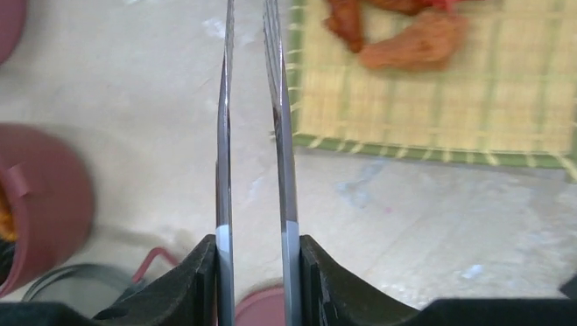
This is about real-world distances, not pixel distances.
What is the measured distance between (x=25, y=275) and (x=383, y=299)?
289mm

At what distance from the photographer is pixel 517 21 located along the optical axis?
282 mm

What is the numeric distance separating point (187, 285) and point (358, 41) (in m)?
0.24

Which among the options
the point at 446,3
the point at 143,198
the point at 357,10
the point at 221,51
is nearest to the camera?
the point at 446,3

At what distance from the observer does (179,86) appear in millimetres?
323

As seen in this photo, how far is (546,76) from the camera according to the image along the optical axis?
28.0 cm

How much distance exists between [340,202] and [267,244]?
0.07 meters

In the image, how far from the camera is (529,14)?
0.28m

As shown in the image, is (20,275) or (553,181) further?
(553,181)

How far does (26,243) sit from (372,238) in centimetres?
26.2

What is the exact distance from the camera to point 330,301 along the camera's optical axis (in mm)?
83

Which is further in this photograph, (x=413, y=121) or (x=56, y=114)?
(x=56, y=114)

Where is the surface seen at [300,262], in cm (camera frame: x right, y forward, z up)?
(0.4, 12.7, -3.4)

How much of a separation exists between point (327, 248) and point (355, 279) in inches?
8.86

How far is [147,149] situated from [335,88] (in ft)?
0.56

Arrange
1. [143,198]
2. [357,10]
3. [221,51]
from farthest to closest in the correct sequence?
[143,198], [221,51], [357,10]

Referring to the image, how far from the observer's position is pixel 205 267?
4.17 inches

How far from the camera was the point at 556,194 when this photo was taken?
0.29m

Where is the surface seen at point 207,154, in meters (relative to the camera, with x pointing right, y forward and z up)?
(-0.071, 0.326, 0.007)

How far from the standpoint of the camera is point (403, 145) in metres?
0.30

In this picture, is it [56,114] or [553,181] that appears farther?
[56,114]

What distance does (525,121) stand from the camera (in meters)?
0.28

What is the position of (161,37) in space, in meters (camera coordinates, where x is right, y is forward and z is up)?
(-0.108, 0.321, 0.107)
